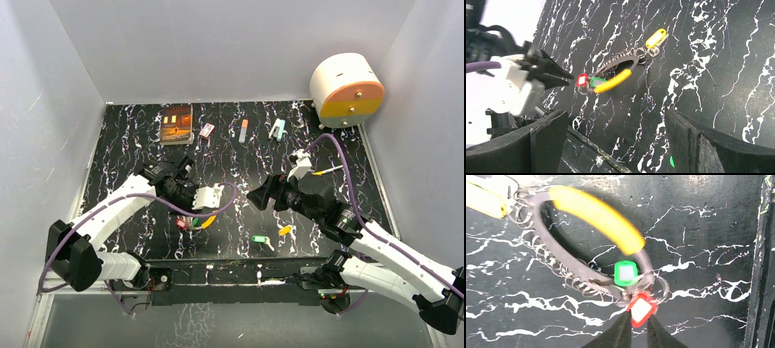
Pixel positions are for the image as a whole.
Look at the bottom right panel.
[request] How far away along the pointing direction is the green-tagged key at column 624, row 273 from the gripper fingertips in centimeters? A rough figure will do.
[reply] 7
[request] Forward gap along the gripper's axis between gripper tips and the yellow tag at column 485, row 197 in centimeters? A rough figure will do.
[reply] 11
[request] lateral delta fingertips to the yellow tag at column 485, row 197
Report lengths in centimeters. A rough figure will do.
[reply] 14 to the left
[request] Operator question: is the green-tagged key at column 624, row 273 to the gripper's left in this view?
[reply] Yes
